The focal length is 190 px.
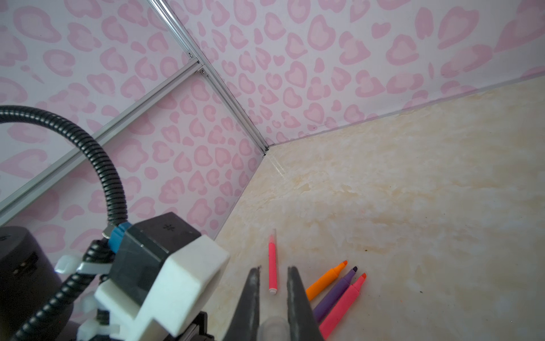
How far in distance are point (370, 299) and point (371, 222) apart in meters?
0.12

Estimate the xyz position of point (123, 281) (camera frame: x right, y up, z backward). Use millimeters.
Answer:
(-69, -48, -89)

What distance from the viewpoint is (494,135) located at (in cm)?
31.7

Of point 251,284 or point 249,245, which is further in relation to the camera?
point 249,245

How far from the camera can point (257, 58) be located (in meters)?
0.60

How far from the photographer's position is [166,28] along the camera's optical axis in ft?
2.05

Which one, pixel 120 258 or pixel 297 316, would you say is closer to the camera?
pixel 297 316

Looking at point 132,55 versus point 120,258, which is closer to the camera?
point 120,258

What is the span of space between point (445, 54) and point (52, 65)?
0.88 metres

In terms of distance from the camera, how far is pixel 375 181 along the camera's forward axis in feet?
1.29

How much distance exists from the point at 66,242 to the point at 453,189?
2.574 feet

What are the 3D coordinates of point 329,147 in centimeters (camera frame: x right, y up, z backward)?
(17.1, 6.4, -56.1)

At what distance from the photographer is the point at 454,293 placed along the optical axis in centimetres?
22.7

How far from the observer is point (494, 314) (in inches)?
7.89

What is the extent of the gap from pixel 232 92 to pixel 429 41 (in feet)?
1.95

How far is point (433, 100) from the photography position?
459 millimetres

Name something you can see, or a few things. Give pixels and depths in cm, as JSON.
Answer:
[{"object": "thin pink pen", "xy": [273, 266], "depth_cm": 39.0}]

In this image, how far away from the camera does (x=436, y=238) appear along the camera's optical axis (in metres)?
0.27
